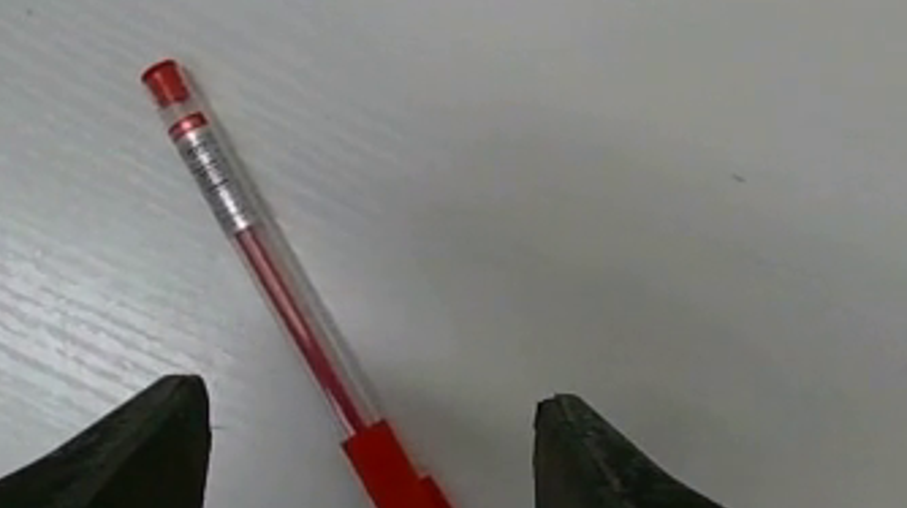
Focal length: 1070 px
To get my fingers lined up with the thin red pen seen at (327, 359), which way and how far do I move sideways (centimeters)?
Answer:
left: 1.1 centimetres
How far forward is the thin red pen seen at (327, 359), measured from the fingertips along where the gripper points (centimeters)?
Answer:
4.5 centimetres
